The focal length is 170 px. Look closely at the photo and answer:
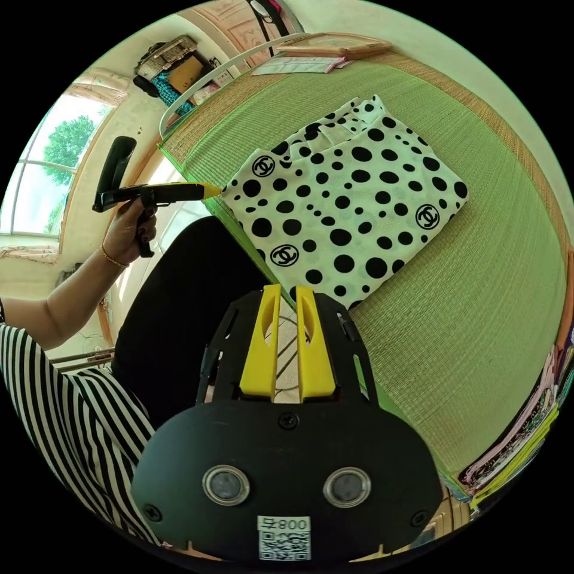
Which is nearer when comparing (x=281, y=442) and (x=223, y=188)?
(x=281, y=442)

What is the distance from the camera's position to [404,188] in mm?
209

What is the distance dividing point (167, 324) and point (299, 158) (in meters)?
0.373

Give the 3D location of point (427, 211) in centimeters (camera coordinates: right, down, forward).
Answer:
(22.6, -13.0, 20.2)

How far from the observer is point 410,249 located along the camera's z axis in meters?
0.221

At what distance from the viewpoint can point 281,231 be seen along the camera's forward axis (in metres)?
0.283

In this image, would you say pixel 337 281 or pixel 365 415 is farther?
pixel 337 281

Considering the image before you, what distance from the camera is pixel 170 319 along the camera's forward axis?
0.731 ft

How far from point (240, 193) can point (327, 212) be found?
0.570 ft

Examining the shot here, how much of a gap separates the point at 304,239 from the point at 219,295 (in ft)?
0.543

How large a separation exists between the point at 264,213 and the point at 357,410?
310mm

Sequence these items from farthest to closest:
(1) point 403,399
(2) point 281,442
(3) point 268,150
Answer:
(3) point 268,150 → (1) point 403,399 → (2) point 281,442

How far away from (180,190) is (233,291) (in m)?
0.205

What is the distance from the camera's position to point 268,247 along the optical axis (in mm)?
286

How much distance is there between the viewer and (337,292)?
10.40 inches

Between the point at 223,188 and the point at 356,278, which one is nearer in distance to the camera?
the point at 356,278

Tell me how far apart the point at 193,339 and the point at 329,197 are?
324 millimetres

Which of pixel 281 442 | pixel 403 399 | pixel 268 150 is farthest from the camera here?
pixel 268 150

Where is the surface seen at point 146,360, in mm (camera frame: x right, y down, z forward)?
(-236, 113, 201)

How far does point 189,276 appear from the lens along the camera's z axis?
0.243 metres

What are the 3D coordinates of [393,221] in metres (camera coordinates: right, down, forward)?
(0.164, -0.111, 0.225)

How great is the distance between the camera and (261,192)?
28.6 centimetres

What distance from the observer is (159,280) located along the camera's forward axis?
243 millimetres
